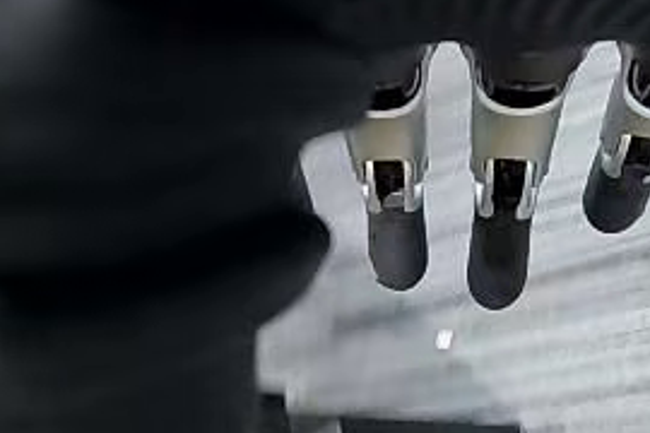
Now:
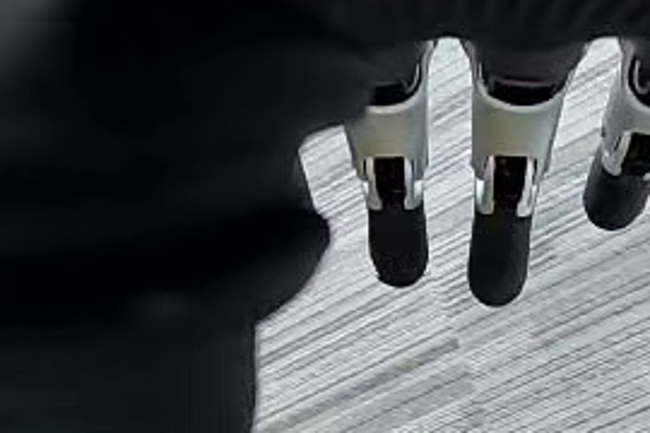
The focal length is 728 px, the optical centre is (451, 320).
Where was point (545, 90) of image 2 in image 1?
on the gripper
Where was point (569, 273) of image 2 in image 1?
out of view
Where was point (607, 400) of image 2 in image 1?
out of view
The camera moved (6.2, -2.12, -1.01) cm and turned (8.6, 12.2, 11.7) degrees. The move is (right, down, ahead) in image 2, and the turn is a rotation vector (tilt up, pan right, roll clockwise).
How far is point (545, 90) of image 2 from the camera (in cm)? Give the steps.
In image 1: it moves with the camera, so can't triangulate
Depth ≈ 13.8 cm
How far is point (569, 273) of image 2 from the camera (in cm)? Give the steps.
In image 1: out of view, so can't triangulate
Depth ≈ 60.3 cm
